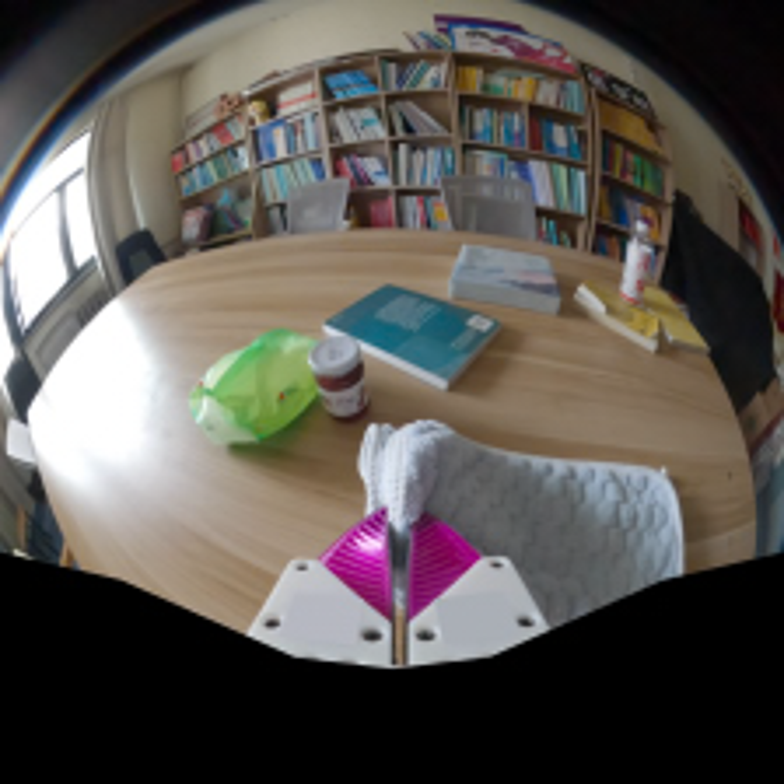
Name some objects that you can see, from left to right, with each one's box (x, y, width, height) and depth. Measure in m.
wooden bookshelf: [172, 105, 80, 143]; 1.807 m
green plastic bag: [189, 329, 129, 115]; 0.339 m
gray chair: [287, 178, 63, 56]; 1.700 m
glass jam jar: [308, 336, 60, 84]; 0.311 m
teal book: [322, 284, 178, 104]; 0.439 m
gray chair: [441, 175, 95, 63]; 1.138 m
thick gray book: [448, 245, 112, 70]; 0.539 m
yellow book: [574, 280, 88, 74]; 0.468 m

